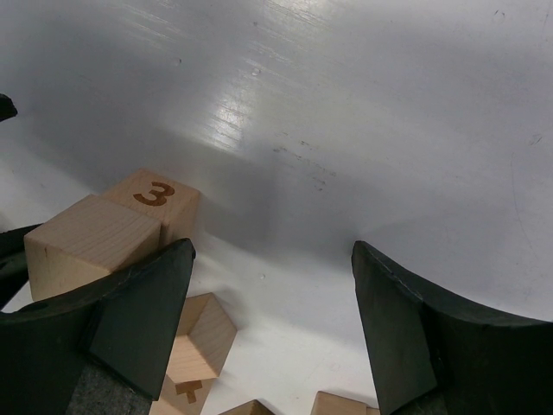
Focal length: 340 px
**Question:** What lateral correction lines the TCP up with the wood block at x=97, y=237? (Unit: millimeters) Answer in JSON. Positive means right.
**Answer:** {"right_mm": -57}

